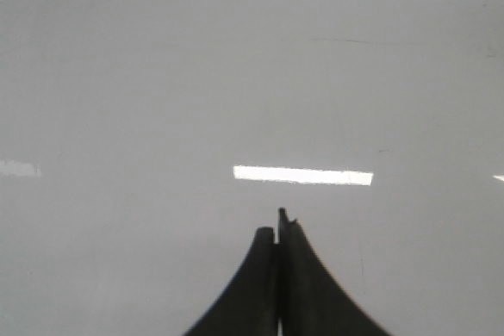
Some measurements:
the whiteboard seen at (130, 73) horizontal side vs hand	left
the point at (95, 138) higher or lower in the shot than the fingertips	higher
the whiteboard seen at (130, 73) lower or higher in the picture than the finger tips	higher
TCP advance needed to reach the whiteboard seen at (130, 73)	27.0 centimeters
